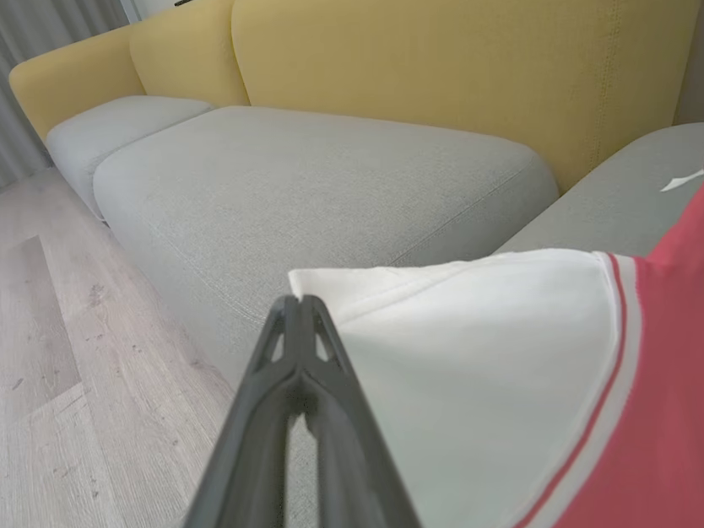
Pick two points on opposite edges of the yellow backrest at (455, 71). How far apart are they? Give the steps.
Real span ≈ 109.9 cm
Endpoints: (240, 71), (683, 71)
Span in the image = 683 - 240 = 443 px
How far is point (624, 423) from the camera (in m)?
0.155
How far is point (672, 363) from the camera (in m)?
0.165
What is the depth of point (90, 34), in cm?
273.5
